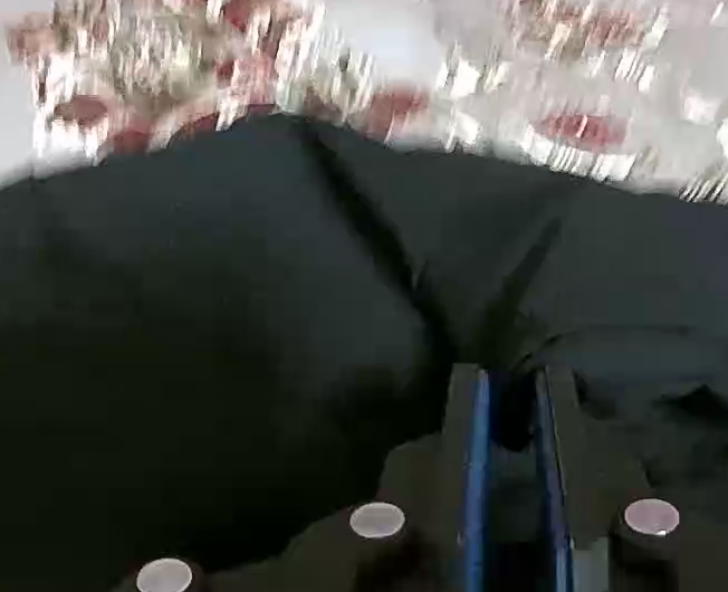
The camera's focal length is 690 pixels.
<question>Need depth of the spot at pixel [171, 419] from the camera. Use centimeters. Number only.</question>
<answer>12.2</answer>
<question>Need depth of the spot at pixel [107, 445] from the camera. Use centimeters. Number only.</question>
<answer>11.5</answer>
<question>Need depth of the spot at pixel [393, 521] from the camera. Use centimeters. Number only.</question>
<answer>7.8</answer>
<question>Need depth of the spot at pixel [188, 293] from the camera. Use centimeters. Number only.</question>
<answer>14.3</answer>
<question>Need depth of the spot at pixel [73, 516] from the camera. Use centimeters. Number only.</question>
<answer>10.6</answer>
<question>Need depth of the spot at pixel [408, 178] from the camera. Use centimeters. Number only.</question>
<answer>18.5</answer>
